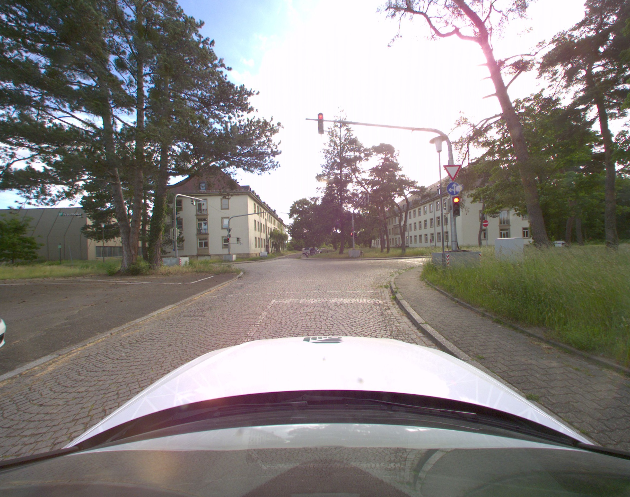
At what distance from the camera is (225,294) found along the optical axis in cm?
855

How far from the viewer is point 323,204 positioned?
122 ft

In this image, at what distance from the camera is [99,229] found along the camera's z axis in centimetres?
3359

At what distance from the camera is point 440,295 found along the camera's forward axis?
6675mm

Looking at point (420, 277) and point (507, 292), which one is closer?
point (507, 292)

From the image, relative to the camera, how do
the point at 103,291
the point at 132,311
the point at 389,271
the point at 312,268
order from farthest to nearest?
1. the point at 312,268
2. the point at 389,271
3. the point at 103,291
4. the point at 132,311

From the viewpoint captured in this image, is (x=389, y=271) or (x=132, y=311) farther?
(x=389, y=271)

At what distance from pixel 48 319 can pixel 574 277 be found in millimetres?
10845

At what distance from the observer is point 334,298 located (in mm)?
7125

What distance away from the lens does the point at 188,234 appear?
42.5m

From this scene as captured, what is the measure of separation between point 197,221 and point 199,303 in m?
40.5

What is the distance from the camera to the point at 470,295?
5449 mm

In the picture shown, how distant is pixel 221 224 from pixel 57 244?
94.2 ft

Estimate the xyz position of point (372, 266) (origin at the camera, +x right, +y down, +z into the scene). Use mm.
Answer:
(4224, 1493, 18799)

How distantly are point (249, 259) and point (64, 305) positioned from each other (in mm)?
33613

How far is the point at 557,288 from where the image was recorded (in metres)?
3.82

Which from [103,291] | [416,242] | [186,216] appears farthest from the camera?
[416,242]

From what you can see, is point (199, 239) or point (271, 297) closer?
point (271, 297)

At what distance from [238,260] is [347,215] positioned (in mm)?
17420

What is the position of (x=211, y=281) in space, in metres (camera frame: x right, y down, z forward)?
(-5.52, 1.75, 12.04)

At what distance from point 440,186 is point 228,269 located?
13.0 metres

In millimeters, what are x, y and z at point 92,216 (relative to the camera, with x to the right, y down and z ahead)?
(-35970, -4724, 37345)

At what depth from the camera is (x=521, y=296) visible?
4169mm
